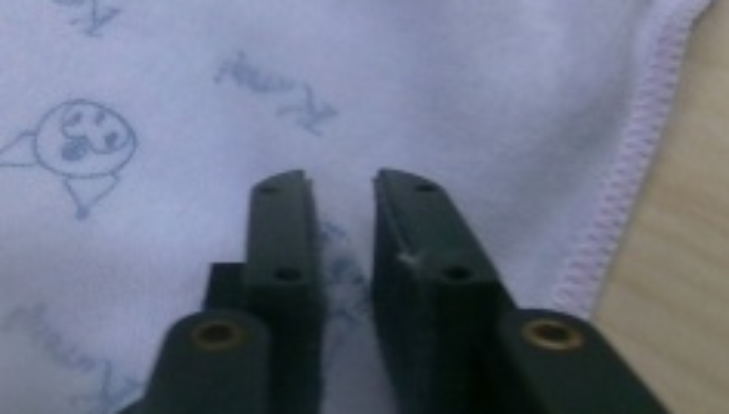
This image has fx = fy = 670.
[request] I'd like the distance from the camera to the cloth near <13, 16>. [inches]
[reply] Approximately 6.0 in.
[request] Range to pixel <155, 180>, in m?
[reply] Approximately 0.122 m.
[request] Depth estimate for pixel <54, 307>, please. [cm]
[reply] Approximately 10.6 cm.
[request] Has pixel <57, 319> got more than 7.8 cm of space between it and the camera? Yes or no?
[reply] Yes.
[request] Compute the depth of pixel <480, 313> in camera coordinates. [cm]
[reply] Approximately 7.9 cm.
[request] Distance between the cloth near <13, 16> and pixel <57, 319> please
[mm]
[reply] Approximately 88 mm.
